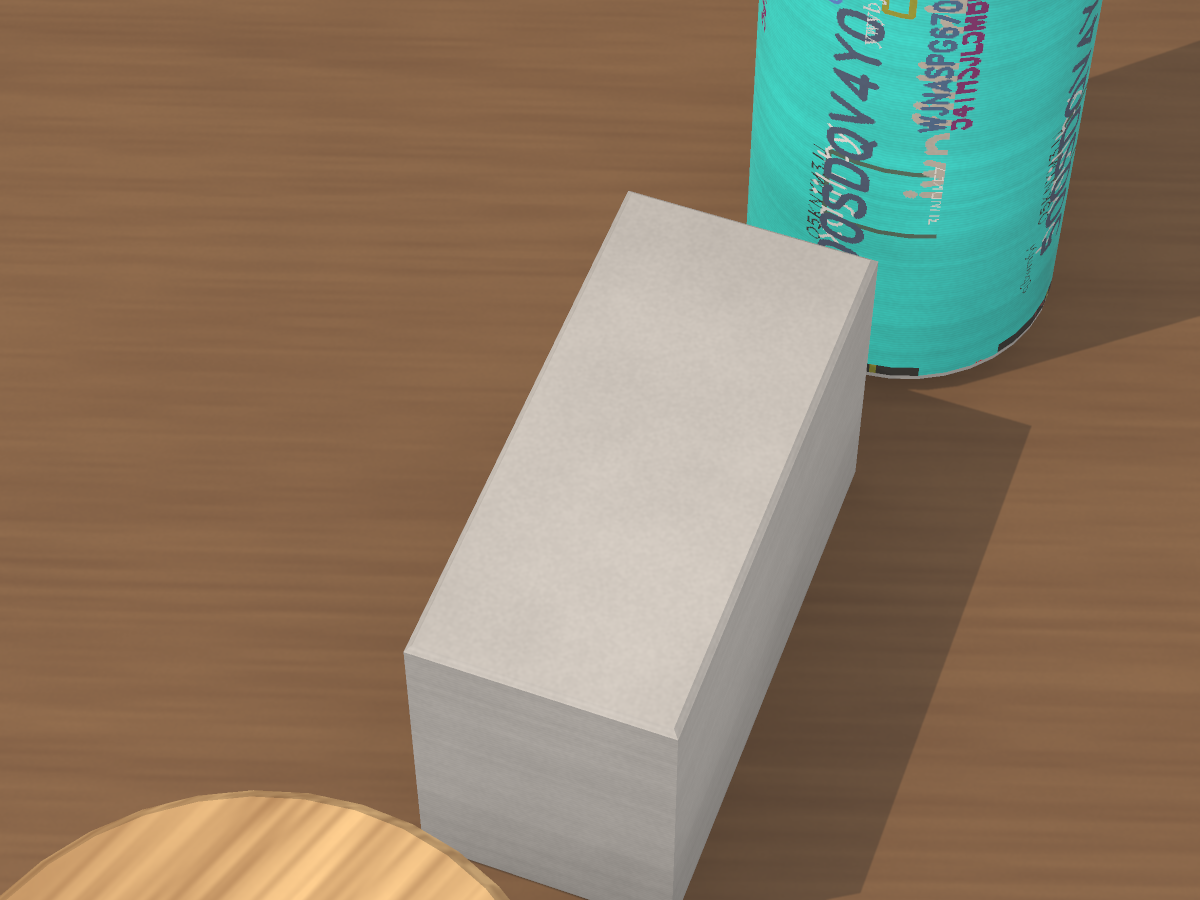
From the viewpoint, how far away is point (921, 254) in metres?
0.497

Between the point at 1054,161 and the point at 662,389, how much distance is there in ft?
0.268

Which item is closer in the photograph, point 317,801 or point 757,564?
point 317,801

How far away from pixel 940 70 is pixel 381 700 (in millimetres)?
131

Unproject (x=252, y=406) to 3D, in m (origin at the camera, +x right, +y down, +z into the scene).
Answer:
(-0.059, -0.007, 0.526)

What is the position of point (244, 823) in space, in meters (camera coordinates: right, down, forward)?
(-0.042, 0.045, 0.372)

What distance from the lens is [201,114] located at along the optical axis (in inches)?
22.24

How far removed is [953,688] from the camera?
1.617 feet

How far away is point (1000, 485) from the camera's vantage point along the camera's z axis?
1.693ft

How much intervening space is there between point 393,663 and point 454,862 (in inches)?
5.09

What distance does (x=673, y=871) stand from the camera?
45.3 centimetres

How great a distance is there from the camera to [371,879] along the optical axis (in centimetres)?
36.7

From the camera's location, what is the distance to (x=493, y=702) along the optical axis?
0.433 meters

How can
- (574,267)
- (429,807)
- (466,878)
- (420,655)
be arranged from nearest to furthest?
(466,878) → (420,655) → (429,807) → (574,267)

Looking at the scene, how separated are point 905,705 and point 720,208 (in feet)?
0.348

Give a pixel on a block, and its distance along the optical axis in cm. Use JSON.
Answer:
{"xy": [640, 554], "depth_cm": 44.0}

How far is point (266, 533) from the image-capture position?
1.676 ft

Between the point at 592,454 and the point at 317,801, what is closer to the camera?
the point at 317,801
